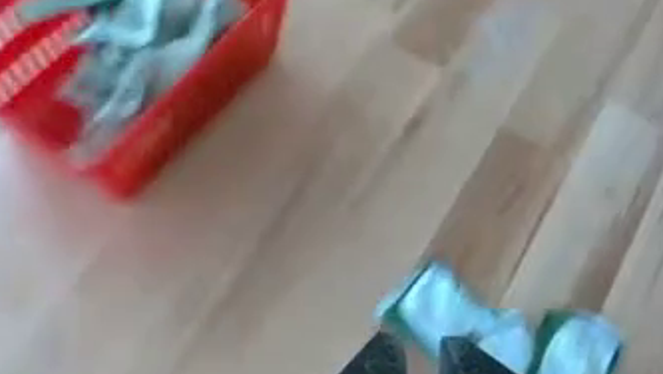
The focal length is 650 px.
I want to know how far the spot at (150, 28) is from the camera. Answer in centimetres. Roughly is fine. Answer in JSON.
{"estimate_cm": 31}
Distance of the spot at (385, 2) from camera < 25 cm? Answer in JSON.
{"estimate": false}
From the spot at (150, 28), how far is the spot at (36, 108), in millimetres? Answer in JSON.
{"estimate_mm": 87}
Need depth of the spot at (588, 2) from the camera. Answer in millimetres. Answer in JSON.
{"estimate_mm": 401}
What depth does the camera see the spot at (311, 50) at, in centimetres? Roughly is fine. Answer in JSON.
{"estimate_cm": 38}
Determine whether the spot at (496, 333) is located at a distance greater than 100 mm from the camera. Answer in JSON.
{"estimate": true}
